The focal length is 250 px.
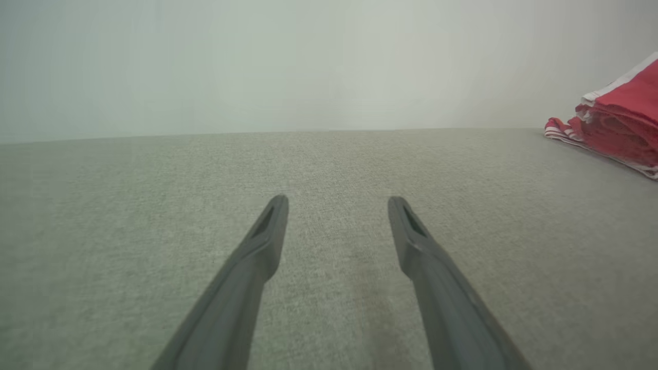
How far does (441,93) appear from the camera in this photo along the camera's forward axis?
547 mm

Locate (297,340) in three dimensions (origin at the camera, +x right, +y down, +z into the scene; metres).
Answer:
(-0.011, 0.061, 0.091)

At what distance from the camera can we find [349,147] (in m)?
0.25

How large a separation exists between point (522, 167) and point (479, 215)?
0.13 metres

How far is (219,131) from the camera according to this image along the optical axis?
0.43 metres

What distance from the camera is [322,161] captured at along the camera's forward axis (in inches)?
8.54

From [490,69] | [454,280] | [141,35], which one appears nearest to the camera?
[454,280]

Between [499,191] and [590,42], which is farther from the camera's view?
[590,42]

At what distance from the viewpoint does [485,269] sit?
5.08 inches

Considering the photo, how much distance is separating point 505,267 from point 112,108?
19.78 inches

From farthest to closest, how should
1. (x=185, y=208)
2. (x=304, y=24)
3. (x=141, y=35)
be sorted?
(x=304, y=24) → (x=141, y=35) → (x=185, y=208)

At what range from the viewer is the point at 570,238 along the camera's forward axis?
0.518 ft

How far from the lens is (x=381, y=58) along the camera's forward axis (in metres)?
0.46

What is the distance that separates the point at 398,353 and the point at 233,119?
1.388ft

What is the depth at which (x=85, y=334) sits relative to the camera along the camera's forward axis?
8.4cm

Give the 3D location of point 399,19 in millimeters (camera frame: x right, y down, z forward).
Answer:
(127, -278, 436)

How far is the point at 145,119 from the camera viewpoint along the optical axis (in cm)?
38.7

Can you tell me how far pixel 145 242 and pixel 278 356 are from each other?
0.286 feet

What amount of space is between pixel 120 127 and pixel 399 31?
0.49m

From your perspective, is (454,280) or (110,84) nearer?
(454,280)

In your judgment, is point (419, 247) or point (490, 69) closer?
point (419, 247)

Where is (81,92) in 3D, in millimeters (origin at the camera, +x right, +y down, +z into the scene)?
(-352, -121, 342)

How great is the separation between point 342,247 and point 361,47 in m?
0.41
